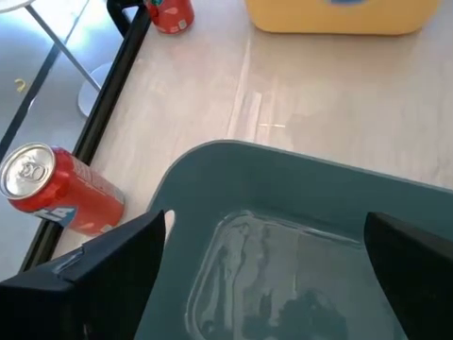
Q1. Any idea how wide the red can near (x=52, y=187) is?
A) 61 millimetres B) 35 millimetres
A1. A

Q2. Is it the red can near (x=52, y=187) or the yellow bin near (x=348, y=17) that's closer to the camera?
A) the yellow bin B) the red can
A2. B

